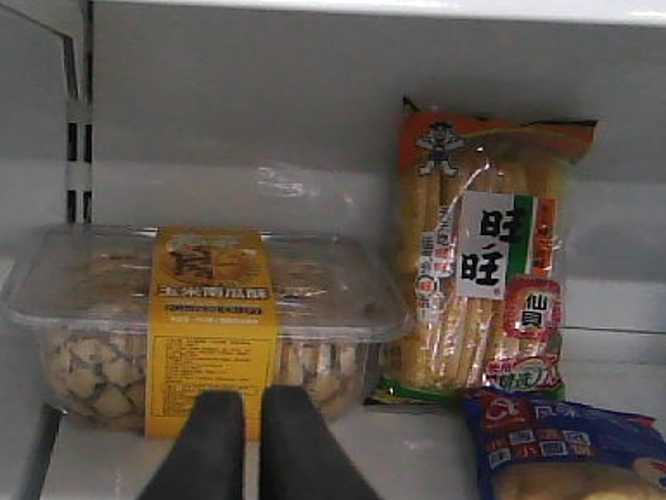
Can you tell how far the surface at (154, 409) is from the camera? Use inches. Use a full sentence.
Along the camera's viewing axis, the surface at (154, 409) is 19.4 inches out.
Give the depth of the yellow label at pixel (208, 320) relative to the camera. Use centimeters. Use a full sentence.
Measured from the camera, the yellow label at pixel (208, 320) is 47.0 centimeters away.
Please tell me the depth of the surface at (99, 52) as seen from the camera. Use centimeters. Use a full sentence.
Looking through the camera, the surface at (99, 52) is about 55.6 centimeters away.
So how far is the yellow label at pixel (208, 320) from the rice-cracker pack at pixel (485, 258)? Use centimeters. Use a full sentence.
The Euclidean distance from the yellow label at pixel (208, 320) to the rice-cracker pack at pixel (485, 258) measures 19.9 centimeters.
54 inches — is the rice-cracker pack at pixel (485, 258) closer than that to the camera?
Yes.
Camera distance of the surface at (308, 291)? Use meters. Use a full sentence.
The estimated depth of the surface at (308, 291) from the camera is 0.518 meters.
